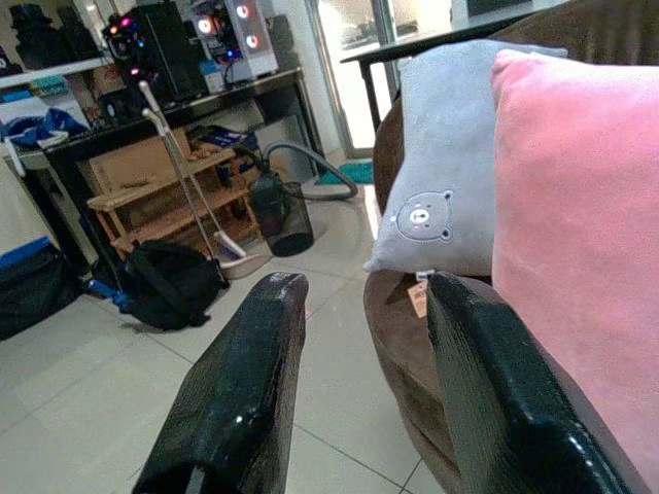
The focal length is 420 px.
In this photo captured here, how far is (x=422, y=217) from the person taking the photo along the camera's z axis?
0.587 meters

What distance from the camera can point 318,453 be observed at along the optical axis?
0.899m

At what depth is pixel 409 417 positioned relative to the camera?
672mm

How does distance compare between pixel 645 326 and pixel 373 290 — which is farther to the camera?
pixel 373 290

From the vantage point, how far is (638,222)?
0.814ft

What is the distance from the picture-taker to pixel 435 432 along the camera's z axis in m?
0.605

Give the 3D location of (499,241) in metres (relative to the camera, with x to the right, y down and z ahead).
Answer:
(0.139, -0.005, 0.352)

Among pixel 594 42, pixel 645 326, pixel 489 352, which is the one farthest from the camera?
pixel 594 42

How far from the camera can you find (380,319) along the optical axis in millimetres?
662

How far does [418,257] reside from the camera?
23.65 inches

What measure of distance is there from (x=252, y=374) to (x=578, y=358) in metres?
0.291

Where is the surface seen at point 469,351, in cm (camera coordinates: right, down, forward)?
(2.3, 1.8, 7.3)

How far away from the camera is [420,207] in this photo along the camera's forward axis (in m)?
0.594

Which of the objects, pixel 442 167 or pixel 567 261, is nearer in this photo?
pixel 567 261

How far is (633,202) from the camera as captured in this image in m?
0.249

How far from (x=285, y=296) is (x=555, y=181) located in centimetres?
26.7

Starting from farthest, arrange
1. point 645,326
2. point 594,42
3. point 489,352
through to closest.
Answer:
point 594,42 → point 645,326 → point 489,352

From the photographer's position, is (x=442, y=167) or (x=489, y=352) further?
(x=442, y=167)

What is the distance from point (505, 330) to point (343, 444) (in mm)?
931

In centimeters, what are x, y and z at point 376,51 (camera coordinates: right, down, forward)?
(12.0, -55.5, 118.9)

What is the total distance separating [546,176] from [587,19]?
63.1 cm

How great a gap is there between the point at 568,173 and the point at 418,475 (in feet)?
2.334
